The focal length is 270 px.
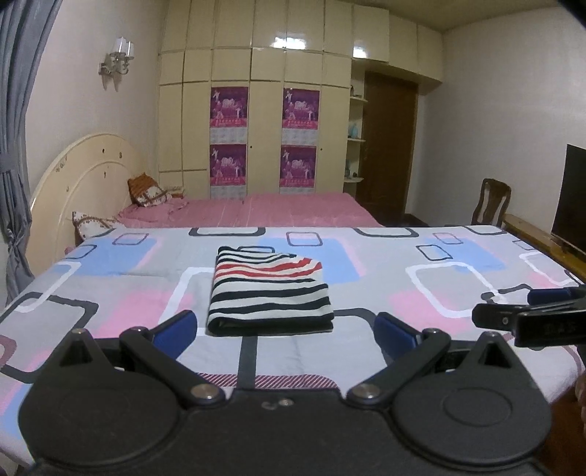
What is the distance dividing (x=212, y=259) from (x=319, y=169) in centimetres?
252.7

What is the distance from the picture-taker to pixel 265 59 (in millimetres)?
2369

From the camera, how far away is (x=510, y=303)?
1.734 ft

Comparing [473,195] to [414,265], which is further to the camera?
[473,195]

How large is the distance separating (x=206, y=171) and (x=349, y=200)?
154.7cm

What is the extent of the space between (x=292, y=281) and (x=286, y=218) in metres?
1.29

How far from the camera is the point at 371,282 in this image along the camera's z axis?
0.63 m

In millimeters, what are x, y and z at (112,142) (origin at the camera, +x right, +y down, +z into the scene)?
(-1272, -779, 1556)

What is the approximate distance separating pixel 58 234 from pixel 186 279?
1051 mm

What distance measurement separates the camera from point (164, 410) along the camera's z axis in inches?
1.97

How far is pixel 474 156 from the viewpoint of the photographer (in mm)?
2438

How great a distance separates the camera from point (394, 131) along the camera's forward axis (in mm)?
3340

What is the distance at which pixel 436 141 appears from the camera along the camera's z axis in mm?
3089

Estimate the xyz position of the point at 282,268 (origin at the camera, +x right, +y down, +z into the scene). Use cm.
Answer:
(-1.5, 3.8, 59.4)

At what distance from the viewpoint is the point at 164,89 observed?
2.32 m

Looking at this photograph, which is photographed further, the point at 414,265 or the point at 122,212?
the point at 122,212

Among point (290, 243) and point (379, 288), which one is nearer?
point (379, 288)

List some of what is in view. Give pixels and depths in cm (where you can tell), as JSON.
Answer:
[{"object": "dark screen", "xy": [571, 198]}, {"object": "patterned bedsheet", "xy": [458, 293], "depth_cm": 58.5}, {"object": "cream headboard", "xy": [81, 176], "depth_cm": 120.1}, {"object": "pink bed", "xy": [278, 211], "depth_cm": 195.4}, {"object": "small striped garment", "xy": [269, 293], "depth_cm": 49.4}, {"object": "wooden chair", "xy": [491, 201], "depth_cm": 220.3}]
